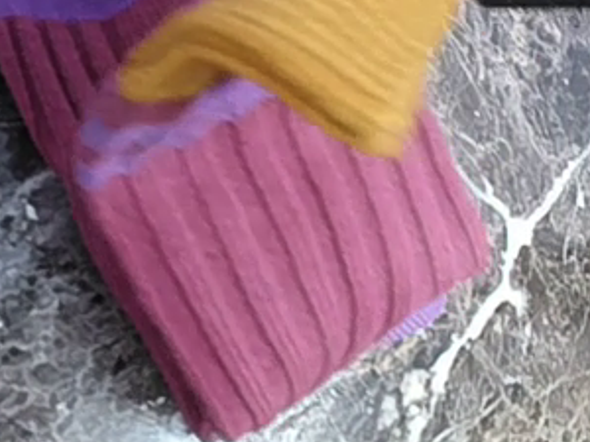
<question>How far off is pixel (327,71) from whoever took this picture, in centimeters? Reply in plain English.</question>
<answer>That's 7.0 cm.</answer>
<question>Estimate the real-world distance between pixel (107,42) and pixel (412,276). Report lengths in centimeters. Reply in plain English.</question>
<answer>Estimated: 9.8 cm.</answer>
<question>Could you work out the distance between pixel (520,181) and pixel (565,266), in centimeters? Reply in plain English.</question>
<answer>Around 4.4 cm.</answer>
